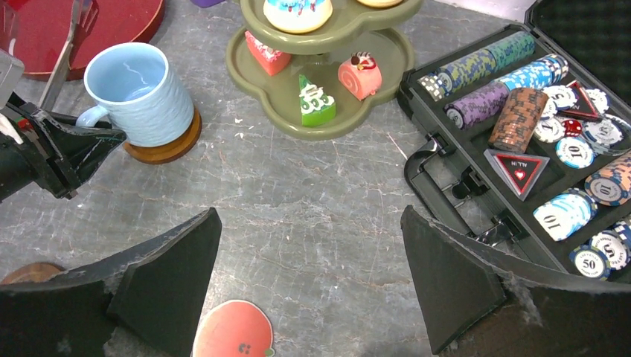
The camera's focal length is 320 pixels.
### Project the fingertip-to-brown coaster seen at (x=156, y=155) vector onto the approach axis: how long is it?
208 mm

### Moving forward 200 mm along where it's aimed, does the hand stay short of the mug?
yes

### left or right of the jaws: the brown coaster seen at (x=156, y=155)
left

### How far apart sideways are the gripper tips and the mug, and in what direction?
226 mm left

